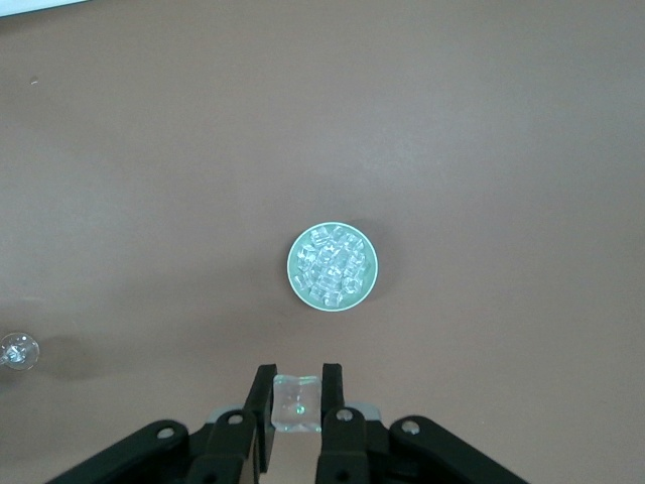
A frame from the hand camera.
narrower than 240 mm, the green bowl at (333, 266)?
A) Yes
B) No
A) Yes
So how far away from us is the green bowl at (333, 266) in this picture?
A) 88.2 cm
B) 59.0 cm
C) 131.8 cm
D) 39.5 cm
B) 59.0 cm
